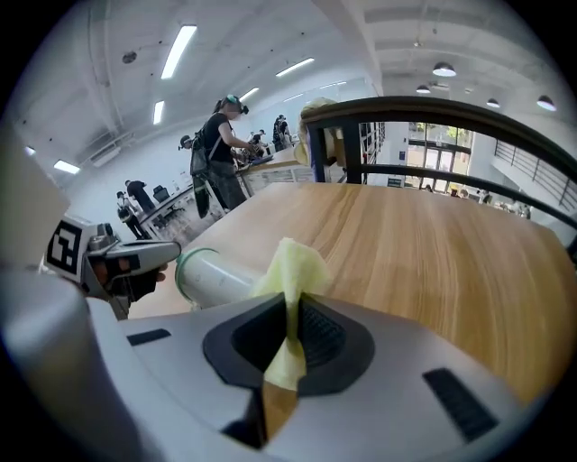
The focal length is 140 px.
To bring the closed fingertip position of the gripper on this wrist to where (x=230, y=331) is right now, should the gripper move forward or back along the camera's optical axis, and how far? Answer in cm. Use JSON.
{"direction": "back", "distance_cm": 5.4}

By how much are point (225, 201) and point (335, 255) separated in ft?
4.151

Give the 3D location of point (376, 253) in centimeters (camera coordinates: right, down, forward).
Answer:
(13.4, 4.5, 19.8)

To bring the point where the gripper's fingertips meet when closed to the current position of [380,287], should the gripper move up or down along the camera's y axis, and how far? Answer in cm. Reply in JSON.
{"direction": "down", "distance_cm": 3.0}

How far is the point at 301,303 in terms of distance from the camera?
0.304 ft

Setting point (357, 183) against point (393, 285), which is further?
point (357, 183)

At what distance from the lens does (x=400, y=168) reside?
1.273 feet

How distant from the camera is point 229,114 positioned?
0.981m

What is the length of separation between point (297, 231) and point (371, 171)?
39.1cm

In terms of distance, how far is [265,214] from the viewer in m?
0.384

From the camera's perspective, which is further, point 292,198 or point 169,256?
point 292,198

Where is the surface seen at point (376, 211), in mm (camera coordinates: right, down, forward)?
(187, -31, 279)

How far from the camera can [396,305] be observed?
129mm

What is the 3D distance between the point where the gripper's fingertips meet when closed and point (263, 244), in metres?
0.185

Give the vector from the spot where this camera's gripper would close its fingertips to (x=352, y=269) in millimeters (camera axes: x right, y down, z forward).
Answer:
(96, 13, 82)

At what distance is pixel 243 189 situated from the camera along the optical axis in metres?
1.393

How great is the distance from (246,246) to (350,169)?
1.528 feet

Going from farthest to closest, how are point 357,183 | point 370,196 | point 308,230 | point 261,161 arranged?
1. point 261,161
2. point 357,183
3. point 370,196
4. point 308,230

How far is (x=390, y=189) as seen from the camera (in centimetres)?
34.0

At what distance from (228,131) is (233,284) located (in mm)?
1229

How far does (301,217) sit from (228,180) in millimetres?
1075

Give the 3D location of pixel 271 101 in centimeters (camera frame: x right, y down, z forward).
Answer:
(-82.1, -462.5, 398.8)

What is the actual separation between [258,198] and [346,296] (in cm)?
44.3

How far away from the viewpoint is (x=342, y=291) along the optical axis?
166 millimetres

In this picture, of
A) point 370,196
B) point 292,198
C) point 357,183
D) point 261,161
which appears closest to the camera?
point 370,196

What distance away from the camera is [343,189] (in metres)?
0.399

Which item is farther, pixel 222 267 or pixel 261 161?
pixel 261 161
